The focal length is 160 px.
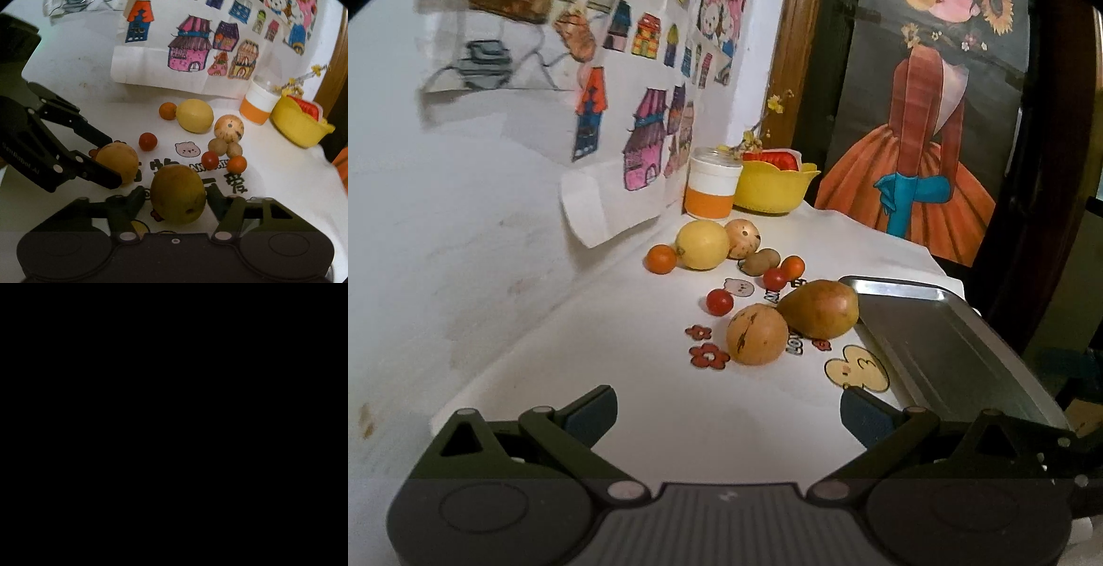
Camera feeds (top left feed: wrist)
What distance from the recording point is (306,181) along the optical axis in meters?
0.258

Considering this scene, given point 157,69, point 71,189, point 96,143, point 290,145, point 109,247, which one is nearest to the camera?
point 109,247

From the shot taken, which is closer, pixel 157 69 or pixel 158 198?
pixel 158 198

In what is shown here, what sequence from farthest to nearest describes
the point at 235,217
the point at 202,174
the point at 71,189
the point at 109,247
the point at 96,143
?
the point at 202,174 → the point at 96,143 → the point at 71,189 → the point at 235,217 → the point at 109,247

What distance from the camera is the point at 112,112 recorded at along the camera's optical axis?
268 millimetres

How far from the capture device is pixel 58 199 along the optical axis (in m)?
0.139

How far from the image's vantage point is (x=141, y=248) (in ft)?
0.160

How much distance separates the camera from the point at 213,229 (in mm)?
160

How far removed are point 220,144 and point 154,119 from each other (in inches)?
4.74

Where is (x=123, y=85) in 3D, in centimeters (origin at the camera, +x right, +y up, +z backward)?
(-9.8, 12.2, -27.9)

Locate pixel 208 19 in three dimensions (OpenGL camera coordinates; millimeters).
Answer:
(58, 231, -215)

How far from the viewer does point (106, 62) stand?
0.237 meters

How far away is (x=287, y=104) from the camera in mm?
314

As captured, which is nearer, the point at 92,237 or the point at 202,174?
the point at 92,237

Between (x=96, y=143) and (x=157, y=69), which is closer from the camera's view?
(x=96, y=143)

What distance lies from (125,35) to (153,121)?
0.163 meters

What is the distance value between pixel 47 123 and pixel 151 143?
188 mm

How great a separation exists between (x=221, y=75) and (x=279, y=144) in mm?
211

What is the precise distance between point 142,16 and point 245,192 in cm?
31.8

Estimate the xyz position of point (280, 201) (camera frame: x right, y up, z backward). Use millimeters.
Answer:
(165, -81, -209)

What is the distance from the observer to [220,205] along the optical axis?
3.90 inches

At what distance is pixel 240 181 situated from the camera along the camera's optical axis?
22.3cm

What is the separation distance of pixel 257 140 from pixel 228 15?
0.266 metres
